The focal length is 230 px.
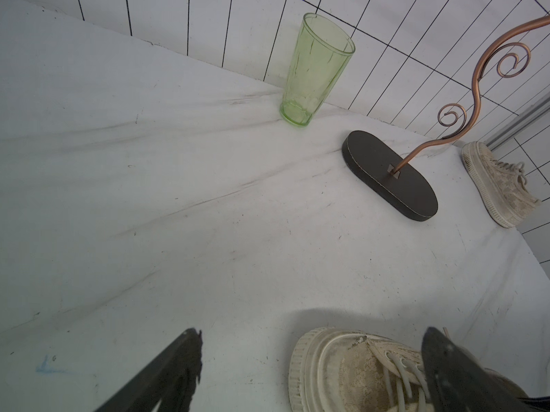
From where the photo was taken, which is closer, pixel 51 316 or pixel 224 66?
pixel 51 316

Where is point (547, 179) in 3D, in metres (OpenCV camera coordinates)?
(0.732, -0.069, 0.535)

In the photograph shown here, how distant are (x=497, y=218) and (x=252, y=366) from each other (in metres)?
0.636

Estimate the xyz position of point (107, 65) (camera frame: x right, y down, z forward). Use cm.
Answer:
(-21.5, -17.2, 33.2)

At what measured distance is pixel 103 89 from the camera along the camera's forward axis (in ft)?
1.021

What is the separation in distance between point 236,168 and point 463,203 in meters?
0.526

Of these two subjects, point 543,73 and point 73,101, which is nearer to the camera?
point 73,101

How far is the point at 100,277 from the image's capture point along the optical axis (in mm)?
216

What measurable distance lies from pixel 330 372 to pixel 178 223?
198 mm

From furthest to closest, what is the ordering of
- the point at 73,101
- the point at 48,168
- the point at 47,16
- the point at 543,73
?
the point at 543,73
the point at 47,16
the point at 73,101
the point at 48,168

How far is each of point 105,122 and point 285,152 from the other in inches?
8.83

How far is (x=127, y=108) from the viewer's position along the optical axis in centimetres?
31.0

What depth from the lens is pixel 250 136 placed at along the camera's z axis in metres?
0.360

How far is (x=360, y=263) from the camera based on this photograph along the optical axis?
31.1 cm

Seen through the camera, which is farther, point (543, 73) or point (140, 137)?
point (543, 73)

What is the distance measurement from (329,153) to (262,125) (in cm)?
12.6

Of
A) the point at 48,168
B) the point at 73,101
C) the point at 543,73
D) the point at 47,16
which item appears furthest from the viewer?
the point at 543,73

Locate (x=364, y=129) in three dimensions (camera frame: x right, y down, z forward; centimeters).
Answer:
(20.2, -15.8, 49.3)

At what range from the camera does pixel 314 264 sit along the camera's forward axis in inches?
11.34

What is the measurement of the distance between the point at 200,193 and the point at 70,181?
11.4 cm

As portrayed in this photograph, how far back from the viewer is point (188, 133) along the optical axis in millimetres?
322

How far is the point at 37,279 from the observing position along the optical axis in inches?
8.01

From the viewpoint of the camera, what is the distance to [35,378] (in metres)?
0.178
